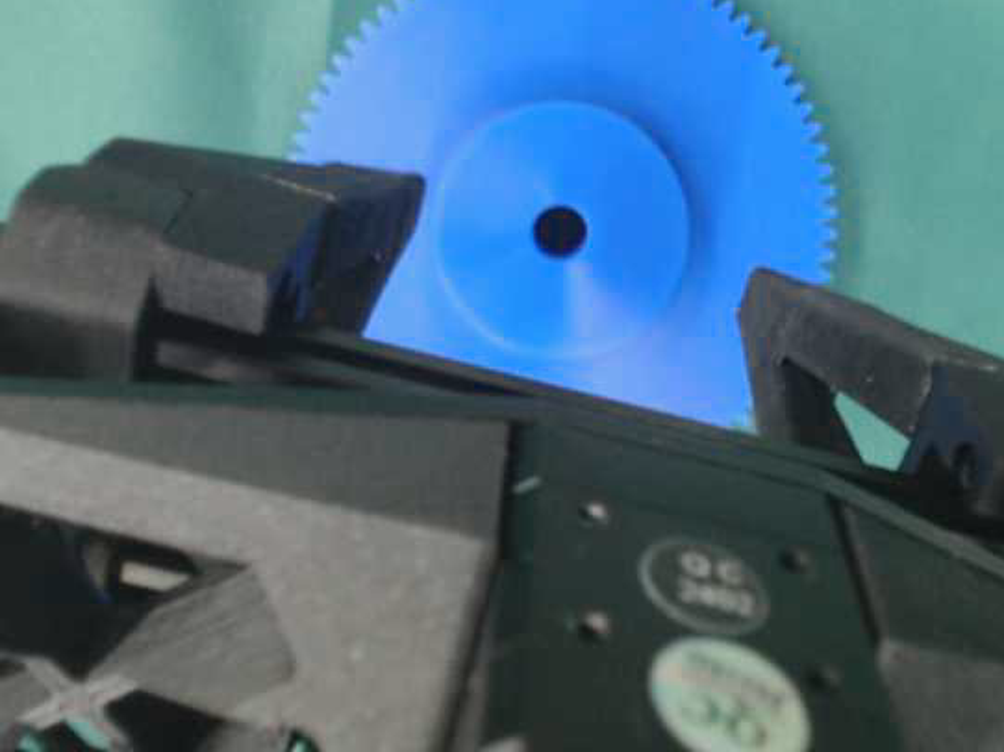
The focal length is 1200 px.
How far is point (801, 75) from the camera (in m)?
0.23
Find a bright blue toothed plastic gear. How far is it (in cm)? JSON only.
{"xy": [578, 80], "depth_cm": 22.5}
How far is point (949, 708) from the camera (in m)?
0.09
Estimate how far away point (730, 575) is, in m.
0.09
